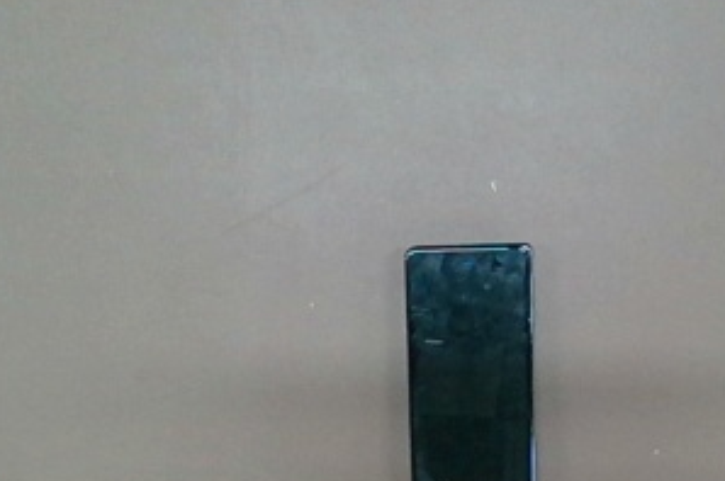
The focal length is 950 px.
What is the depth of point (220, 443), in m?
0.56
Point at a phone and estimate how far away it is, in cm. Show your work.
Pixel: (470, 290)
Edges: (408, 380), (530, 378)
Size in the image = √((530 − 408)² + (380 − 378)²) = 122 px
Physical size ≈ 7.0 cm
Distance from the camera = focal length × physical size ÷ size in the image = 950 × 7.0 ÷ 122 = 54.5 cm
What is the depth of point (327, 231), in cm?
53.8
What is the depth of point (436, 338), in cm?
53.8
